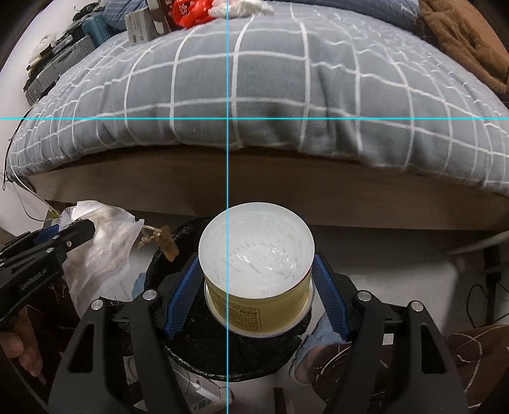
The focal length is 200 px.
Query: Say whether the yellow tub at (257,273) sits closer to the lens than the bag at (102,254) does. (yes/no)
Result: yes
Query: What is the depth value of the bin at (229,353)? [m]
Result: 0.294 m
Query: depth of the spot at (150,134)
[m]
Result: 0.136 m
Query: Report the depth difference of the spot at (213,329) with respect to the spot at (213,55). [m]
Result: 0.279 m
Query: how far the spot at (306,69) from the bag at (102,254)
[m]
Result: 0.218 m
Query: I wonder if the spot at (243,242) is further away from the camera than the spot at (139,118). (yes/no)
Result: no
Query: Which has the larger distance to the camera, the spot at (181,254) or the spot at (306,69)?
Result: the spot at (181,254)
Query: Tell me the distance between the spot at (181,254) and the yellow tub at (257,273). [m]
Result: 0.293 m
